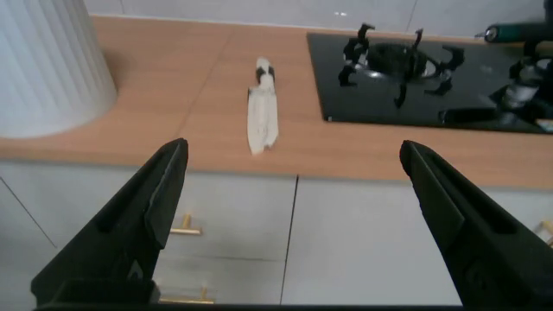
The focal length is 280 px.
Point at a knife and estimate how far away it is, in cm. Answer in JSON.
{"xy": [263, 104], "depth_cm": 36.9}
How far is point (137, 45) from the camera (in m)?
0.548
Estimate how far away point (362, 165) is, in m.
0.327
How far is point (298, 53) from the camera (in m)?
0.555
